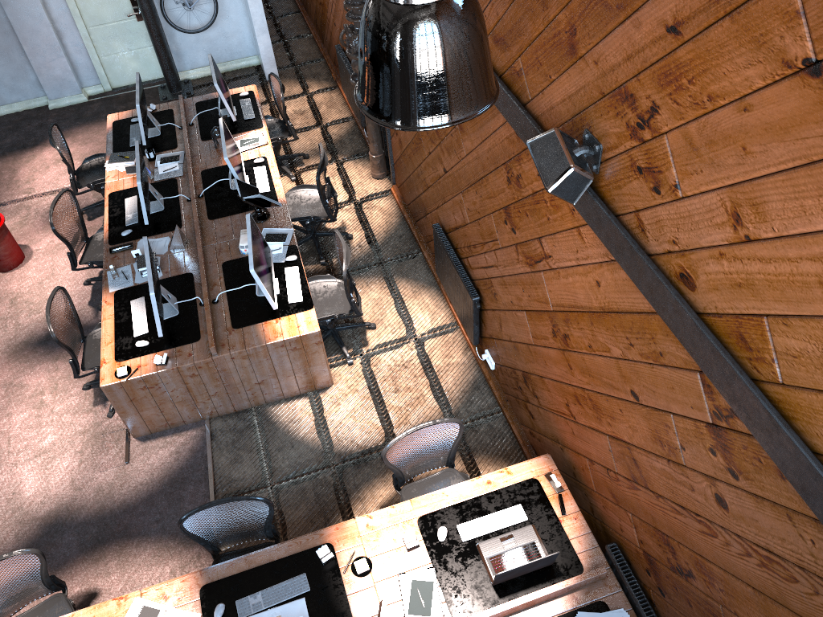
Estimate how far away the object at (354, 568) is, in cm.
437.4
